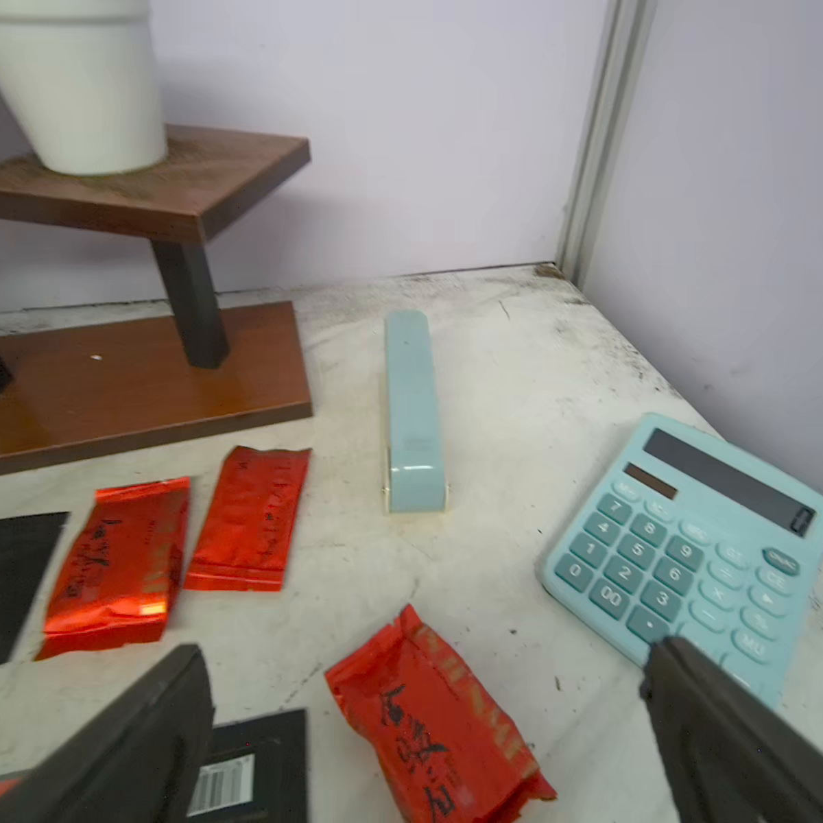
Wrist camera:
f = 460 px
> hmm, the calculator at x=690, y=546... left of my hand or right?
right
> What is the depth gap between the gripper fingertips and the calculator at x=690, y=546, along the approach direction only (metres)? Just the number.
0.145
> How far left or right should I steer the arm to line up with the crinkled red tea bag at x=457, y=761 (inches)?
0.5 right
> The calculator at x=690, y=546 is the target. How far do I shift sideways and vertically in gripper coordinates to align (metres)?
0.154 right, 0.103 down
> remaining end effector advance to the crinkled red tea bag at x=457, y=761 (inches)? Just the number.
1.8
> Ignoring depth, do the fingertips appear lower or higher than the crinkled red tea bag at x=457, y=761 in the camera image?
higher
